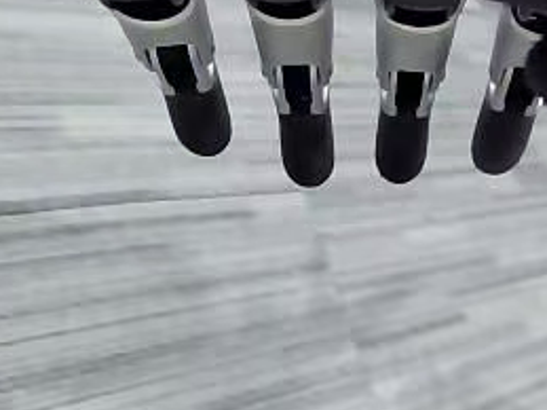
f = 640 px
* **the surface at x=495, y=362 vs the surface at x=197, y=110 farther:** the surface at x=495, y=362
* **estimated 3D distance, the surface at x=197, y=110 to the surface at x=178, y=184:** 56.2 centimetres
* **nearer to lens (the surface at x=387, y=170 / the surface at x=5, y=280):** the surface at x=387, y=170
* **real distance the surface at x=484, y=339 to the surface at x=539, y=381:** 9.9 centimetres
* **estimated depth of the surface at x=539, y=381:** 77.0 centimetres
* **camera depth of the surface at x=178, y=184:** 73.1 centimetres
